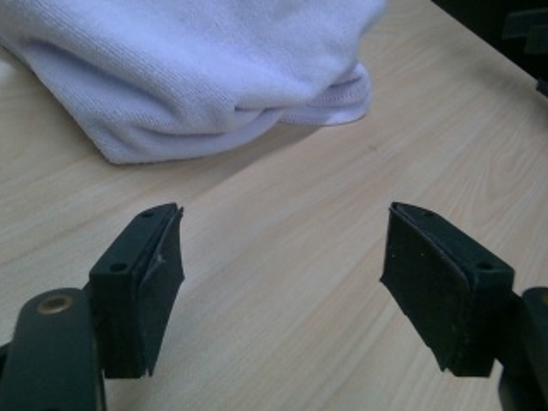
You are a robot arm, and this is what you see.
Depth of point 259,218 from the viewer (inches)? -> About 7.4 inches.
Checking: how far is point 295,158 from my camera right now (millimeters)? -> Estimated at 226 millimeters.
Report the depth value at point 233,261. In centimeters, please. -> 16.9 centimeters, roughly.
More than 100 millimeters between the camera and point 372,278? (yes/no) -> yes
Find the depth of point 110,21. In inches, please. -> Looks like 5.9 inches.
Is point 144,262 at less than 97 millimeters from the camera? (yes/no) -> yes
